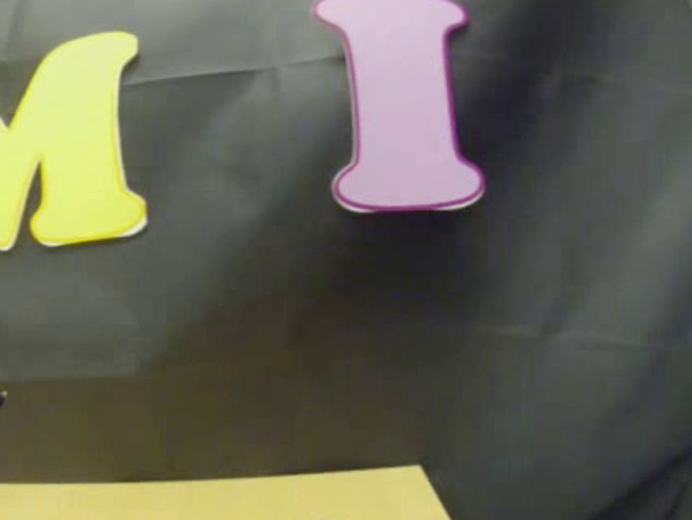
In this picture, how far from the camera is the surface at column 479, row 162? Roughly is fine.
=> 23 inches.
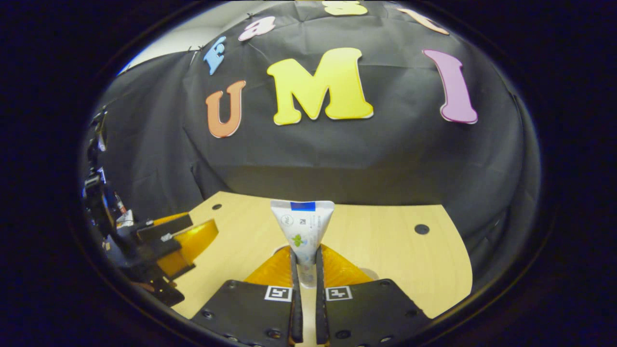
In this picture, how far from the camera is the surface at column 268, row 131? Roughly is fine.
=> 22 inches.
